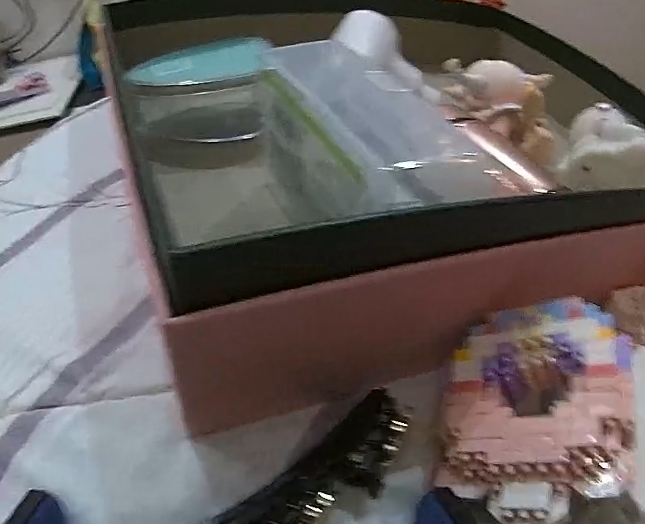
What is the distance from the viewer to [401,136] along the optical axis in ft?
0.358

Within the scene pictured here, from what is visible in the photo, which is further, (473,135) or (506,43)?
(506,43)

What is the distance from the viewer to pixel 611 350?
0.100 metres

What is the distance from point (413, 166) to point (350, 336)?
0.130ft

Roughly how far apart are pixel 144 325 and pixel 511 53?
32.8 centimetres

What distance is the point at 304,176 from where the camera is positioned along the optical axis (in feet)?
0.478

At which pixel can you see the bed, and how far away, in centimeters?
(11,356), 12.0 centimeters

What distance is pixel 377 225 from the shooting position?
92 mm

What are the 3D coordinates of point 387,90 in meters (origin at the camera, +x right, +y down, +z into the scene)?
(0.019, -0.047, 0.127)

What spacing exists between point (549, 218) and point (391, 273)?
0.151 feet

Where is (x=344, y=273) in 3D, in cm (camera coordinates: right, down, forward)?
(0.4, 0.2, 9.5)

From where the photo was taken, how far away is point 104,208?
17.7cm

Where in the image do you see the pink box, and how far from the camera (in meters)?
(406, 300), 0.107 meters

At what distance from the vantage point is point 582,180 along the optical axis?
0.203 m

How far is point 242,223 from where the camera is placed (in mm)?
171

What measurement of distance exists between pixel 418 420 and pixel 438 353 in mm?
19

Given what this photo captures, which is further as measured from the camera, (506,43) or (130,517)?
(506,43)

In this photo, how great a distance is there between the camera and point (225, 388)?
10.3 centimetres
